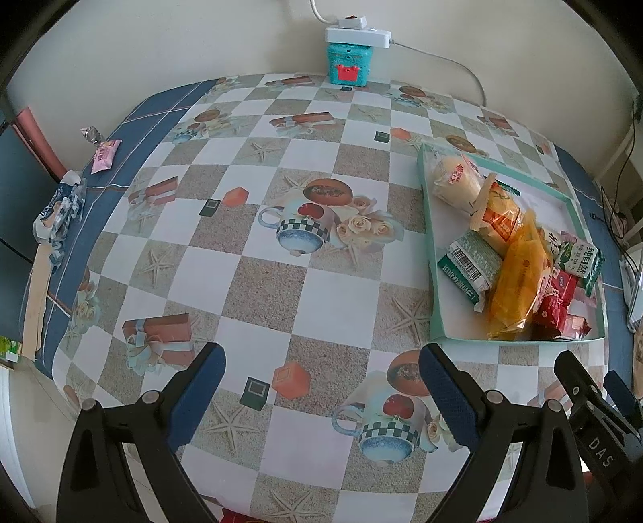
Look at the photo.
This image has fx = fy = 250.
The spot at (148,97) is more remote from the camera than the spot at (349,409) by 26.7 cm.
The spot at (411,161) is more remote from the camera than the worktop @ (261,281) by 5.8 cm.
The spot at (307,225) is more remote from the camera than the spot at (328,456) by 8.2 cm.
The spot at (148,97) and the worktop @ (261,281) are 72.9 cm apart.
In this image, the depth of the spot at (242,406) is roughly 17.5 cm.
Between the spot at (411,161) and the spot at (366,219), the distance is 11.8 cm.
